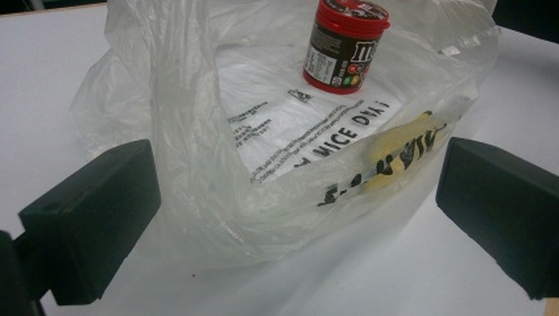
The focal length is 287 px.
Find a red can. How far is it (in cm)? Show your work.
Location: (343, 45)
Edge pixels: (310, 37), (374, 52)
Span in pixels = sqrt((374 - 310)**2 + (52 - 37)**2) = 66 px
True span ~ 6.1 cm
Depth = focal length * true span / span in pixels = 287 * 6.1 / 66 = 26.5 cm
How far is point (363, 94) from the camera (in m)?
0.291
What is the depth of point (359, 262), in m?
0.164
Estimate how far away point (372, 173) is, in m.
0.166
